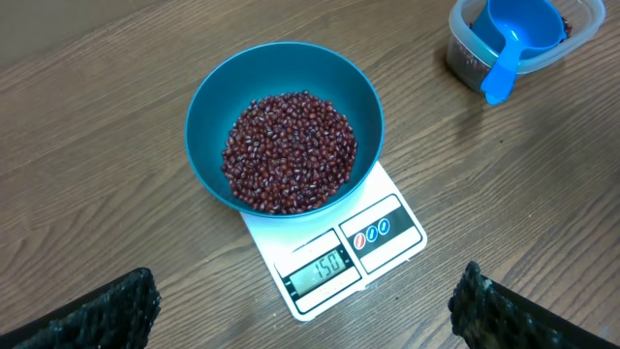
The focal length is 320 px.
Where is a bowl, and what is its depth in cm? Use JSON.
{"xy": [276, 68], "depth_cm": 31.5}
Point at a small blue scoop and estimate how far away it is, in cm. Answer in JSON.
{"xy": [526, 20], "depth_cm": 37.0}
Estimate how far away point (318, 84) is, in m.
0.325
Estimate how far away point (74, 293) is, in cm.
31.3
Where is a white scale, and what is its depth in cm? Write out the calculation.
Pixel: (332, 248)
Edges: (269, 270), (405, 202)
Span in the image = √((405 − 269)² + (270 − 202)²) = 152 px
Physical span ≈ 15.1 cm
Distance = focal length × physical span / span in the image = 320 × 15.1 / 152 = 31.8 cm
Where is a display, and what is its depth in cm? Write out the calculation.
Pixel: (325, 267)
Edges: (293, 286), (341, 258)
Span in the image = √((341 − 293)² + (286 − 258)²) = 56 px
Physical span ≈ 5.2 cm
Distance = focal length × physical span / span in the image = 320 × 5.2 / 56 = 29.7 cm
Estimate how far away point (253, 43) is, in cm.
42.8
